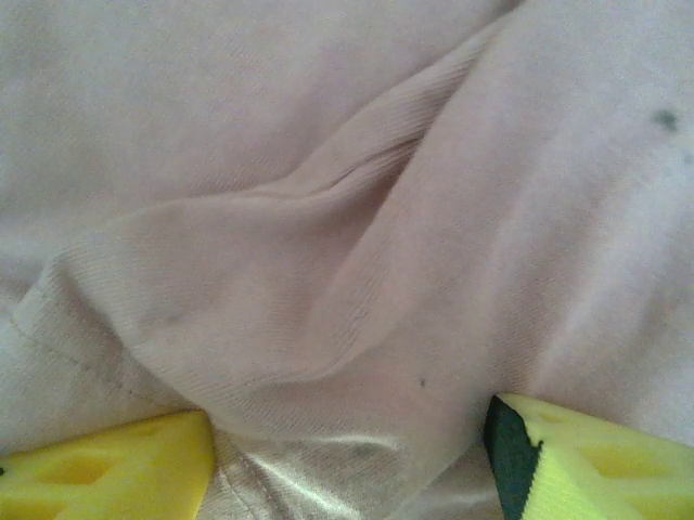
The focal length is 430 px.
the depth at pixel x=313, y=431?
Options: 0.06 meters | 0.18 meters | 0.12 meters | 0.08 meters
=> 0.08 meters
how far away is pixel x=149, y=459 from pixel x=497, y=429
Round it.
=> 0.07 meters
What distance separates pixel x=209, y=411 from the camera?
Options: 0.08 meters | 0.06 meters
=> 0.08 meters
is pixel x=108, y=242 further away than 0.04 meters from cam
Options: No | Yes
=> Yes
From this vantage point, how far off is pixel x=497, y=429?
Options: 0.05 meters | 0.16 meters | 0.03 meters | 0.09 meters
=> 0.09 meters
